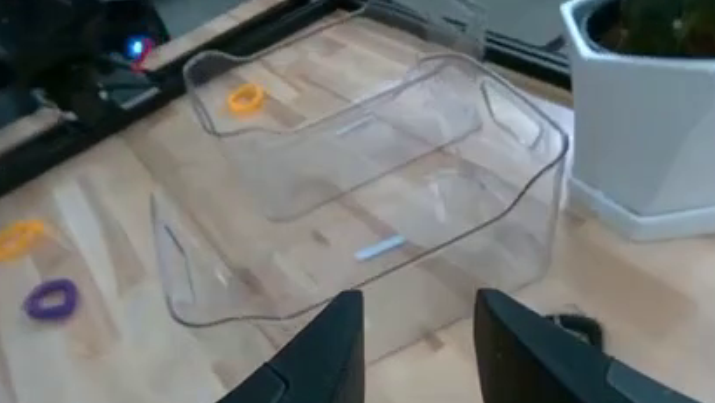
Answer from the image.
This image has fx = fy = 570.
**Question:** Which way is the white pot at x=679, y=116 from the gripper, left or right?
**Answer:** right

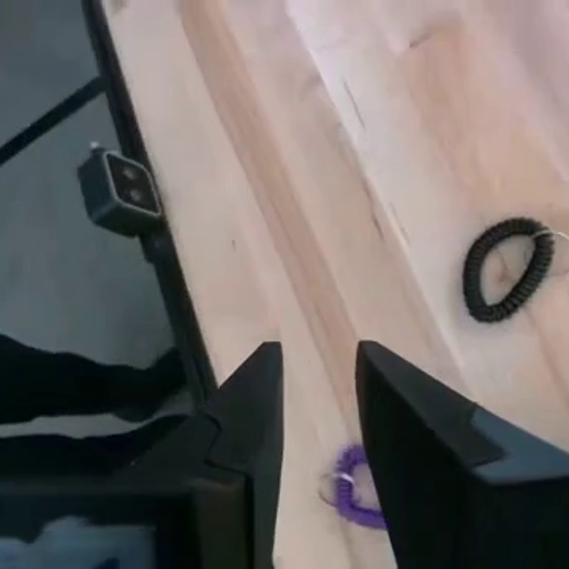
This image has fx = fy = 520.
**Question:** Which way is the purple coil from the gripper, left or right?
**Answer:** right

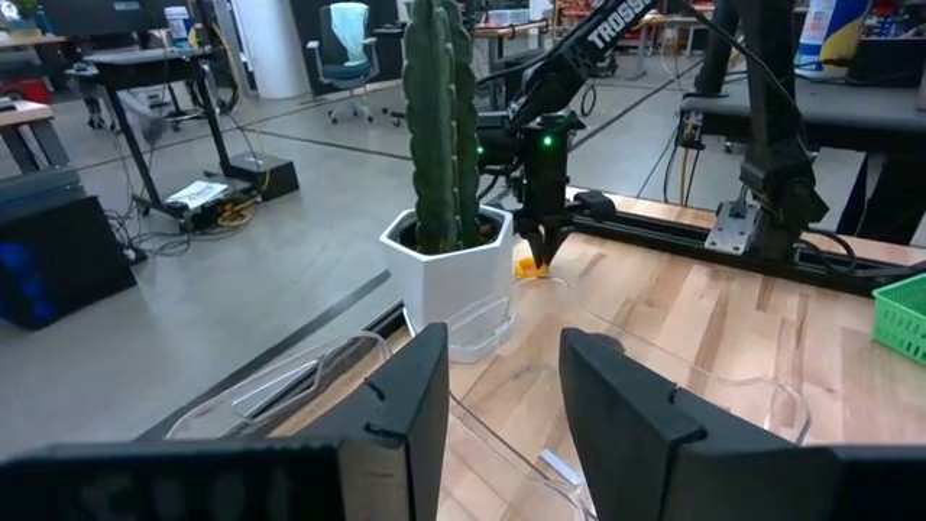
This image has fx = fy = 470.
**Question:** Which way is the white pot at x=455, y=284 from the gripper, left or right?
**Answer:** left

